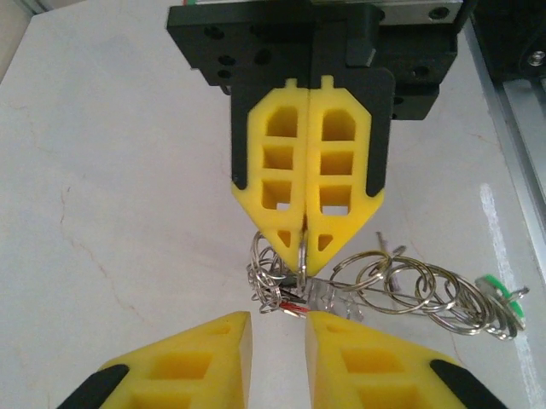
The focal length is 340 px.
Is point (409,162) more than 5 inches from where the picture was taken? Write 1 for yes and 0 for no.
1
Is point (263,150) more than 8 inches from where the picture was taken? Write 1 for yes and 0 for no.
0
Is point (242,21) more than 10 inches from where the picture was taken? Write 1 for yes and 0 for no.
0
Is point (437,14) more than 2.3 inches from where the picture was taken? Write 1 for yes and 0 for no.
1
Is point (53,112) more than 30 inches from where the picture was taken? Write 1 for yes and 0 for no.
0
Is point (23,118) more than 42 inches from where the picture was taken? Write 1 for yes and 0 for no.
0
